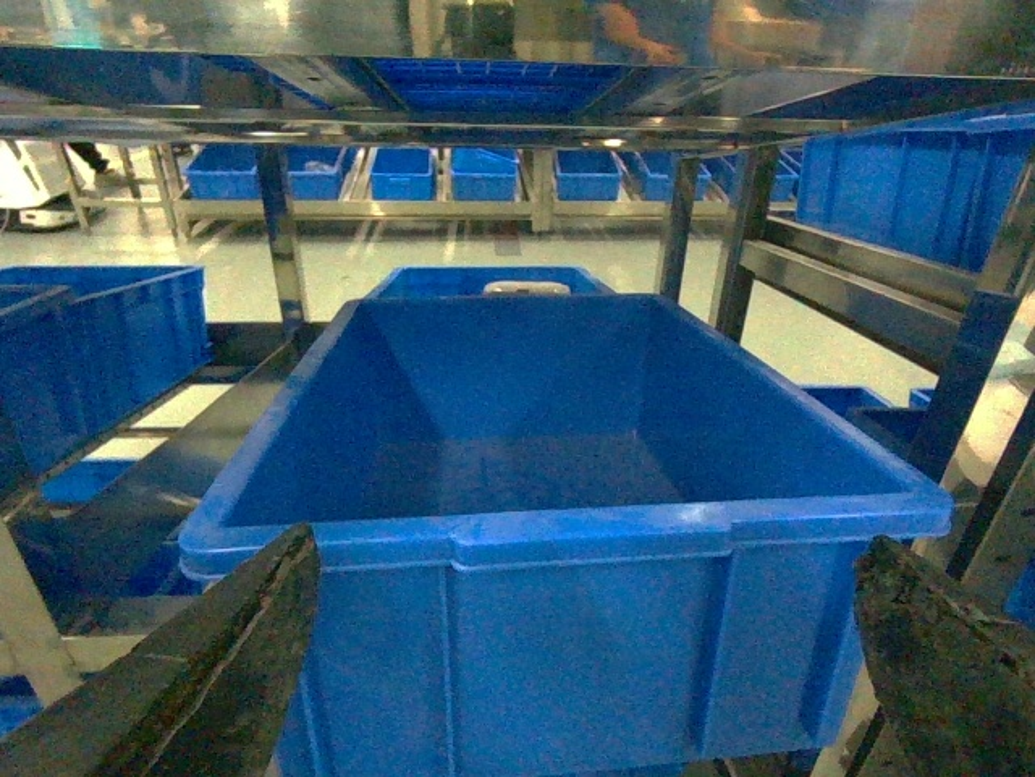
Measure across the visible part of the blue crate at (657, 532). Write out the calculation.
Real size ≈ 33.3 cm
Edges: (181, 543), (946, 526)
Size in pixels = √((946 - 181)² + (543 - 526)²) = 765 px
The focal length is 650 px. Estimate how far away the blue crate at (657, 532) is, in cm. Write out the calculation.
Depth = focal length × real size / size in pixels = 650 × 33.3 / 765 = 28.3 cm
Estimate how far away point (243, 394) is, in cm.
84.1
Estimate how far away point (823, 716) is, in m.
0.34
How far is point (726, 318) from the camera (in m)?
1.11
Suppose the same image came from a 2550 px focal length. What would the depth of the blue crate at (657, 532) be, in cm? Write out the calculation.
Depth = focal length × real size / size in pixels = 2550 × 33.3 / 765 = 111.0 cm
